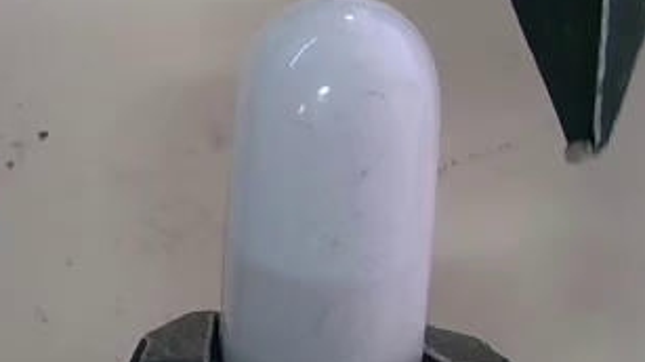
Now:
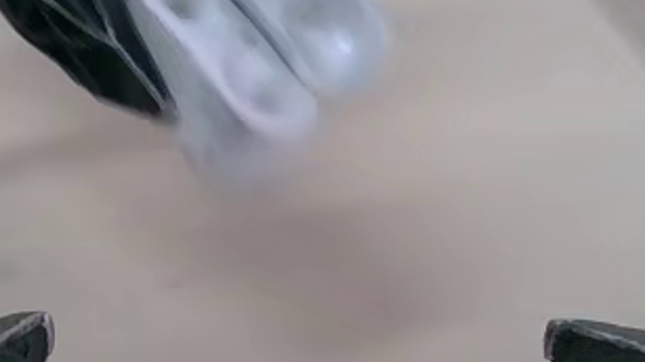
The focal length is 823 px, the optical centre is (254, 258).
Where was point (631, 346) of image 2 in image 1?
on the gripper
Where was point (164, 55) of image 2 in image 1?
moved
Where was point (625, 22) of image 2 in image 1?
out of view
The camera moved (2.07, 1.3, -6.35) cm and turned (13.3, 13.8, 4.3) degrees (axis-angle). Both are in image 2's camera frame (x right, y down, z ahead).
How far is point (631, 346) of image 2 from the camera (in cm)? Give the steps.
Same point in image 1: it moves with the camera, so can't triangulate
Depth ≈ 8.4 cm
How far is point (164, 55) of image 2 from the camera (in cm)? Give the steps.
Same point in image 1: it moved, so can't triangulate
Depth ≈ 16.9 cm
